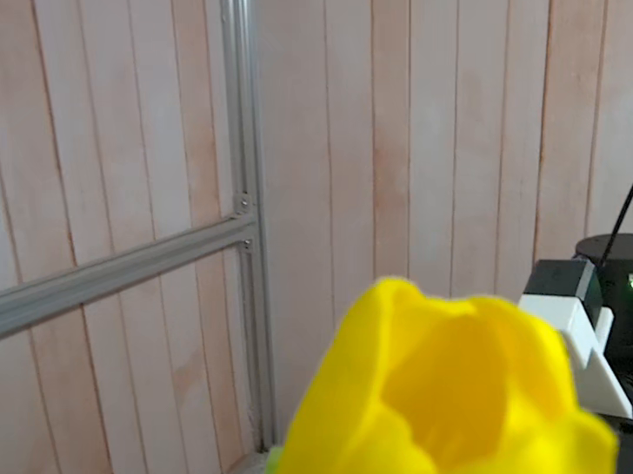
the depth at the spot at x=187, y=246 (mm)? 821 millimeters
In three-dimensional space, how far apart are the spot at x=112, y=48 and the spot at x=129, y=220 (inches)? 7.5 inches
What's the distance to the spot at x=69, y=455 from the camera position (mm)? 720 millimeters
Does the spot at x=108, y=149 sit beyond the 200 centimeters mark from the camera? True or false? false
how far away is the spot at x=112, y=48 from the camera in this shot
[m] 0.729 meters
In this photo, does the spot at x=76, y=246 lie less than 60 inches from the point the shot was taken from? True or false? true
